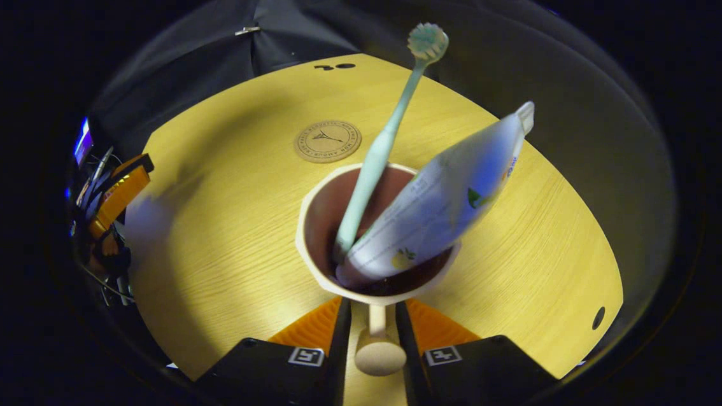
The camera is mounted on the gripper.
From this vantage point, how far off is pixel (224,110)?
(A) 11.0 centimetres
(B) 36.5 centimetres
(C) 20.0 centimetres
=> (B) 36.5 centimetres
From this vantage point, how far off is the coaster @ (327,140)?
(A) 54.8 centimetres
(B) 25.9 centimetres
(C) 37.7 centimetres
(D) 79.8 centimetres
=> (B) 25.9 centimetres
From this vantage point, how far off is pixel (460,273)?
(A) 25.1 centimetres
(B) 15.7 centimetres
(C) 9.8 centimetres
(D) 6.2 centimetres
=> (B) 15.7 centimetres
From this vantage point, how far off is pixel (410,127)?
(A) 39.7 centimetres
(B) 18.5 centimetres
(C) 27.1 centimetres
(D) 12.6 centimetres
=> (C) 27.1 centimetres
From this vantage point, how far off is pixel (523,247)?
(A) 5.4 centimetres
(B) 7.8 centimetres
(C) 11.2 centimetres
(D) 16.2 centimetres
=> (D) 16.2 centimetres
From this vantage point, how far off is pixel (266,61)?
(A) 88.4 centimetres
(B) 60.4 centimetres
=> (B) 60.4 centimetres
